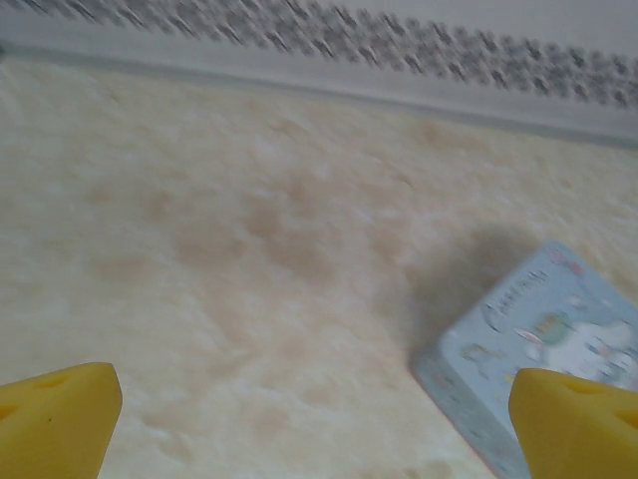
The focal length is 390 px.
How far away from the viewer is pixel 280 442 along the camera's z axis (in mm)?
316

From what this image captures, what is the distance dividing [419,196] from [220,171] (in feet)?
0.760

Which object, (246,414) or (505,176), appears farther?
(505,176)

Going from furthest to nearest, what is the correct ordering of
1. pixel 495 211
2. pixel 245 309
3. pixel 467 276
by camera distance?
pixel 495 211, pixel 467 276, pixel 245 309

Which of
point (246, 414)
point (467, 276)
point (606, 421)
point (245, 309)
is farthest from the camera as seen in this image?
point (467, 276)

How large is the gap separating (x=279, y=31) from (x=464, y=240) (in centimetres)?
33.7

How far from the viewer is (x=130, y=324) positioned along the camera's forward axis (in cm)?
34.5

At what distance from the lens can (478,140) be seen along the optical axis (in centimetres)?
52.7

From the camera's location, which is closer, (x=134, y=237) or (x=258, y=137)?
(x=134, y=237)

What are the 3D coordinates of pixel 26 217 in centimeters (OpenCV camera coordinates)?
(-28.2, -2.5, 38.3)

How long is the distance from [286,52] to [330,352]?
0.381 metres

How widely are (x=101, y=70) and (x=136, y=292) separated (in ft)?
1.043

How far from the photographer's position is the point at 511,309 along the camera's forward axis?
31.9 centimetres

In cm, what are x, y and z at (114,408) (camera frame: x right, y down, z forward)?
(-4.7, 4.0, 9.3)

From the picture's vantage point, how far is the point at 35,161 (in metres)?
0.416

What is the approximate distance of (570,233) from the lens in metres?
0.469

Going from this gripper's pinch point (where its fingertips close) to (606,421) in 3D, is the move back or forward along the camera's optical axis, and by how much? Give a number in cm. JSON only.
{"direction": "back", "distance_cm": 2.8}

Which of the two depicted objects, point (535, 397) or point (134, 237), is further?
point (134, 237)

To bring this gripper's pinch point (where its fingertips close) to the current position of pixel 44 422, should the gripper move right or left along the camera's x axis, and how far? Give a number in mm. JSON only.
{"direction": "left", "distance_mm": 49}

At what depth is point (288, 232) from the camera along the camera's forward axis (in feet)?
1.362

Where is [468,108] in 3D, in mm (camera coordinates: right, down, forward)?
(221, -191, 554)

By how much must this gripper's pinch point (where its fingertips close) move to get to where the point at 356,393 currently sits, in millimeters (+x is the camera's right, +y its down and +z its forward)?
(38, 98, 249)

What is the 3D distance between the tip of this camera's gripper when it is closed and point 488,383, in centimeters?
24.2

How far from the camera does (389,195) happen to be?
458mm

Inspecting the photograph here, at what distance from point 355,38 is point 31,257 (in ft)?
1.422

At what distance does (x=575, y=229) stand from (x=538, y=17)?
0.253m

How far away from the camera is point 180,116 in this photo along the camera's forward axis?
47.5cm
